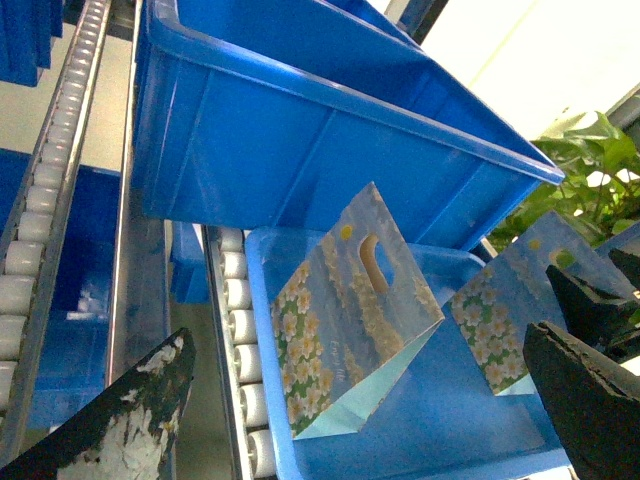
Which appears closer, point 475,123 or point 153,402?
point 153,402

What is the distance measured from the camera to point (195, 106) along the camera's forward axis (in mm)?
287

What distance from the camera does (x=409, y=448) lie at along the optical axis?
329 mm

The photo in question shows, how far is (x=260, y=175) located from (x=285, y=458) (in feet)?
0.728

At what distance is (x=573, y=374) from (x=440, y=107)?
2.113ft

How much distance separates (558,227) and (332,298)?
24.8 cm

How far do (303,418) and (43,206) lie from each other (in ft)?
0.959

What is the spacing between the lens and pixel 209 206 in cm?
36.3

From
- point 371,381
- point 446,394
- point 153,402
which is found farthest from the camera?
point 446,394

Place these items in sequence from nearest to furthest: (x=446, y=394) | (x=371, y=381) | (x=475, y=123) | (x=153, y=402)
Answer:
(x=153, y=402)
(x=371, y=381)
(x=446, y=394)
(x=475, y=123)

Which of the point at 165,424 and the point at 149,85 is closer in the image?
the point at 165,424

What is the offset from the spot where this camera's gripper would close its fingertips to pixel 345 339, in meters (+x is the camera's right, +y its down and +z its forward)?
(0.001, 0.038, 0.169)

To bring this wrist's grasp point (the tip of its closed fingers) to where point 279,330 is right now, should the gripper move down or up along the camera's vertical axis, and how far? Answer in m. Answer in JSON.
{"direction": "down", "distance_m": 0.047}

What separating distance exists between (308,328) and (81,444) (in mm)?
251

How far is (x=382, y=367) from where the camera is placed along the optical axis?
23.8 cm

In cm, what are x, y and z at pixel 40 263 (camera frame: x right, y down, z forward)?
(-23.4, 1.2, 32.4)

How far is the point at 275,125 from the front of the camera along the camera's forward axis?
1.041 ft

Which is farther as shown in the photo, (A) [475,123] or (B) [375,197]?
(A) [475,123]

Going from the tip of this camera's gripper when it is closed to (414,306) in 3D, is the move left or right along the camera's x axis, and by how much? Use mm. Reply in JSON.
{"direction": "right", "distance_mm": 38}

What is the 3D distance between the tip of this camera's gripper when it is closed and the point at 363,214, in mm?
189

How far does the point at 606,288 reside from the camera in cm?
34.5

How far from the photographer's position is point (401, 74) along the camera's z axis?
2.253 ft

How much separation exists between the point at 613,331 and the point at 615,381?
27.1 centimetres

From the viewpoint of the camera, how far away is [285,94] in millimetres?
299

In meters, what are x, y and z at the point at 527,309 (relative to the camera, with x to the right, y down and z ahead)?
(0.195, 0.060, 0.397)

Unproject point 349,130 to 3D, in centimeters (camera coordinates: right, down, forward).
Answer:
(1.6, -10.0, 34.0)

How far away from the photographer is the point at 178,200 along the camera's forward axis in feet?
1.140
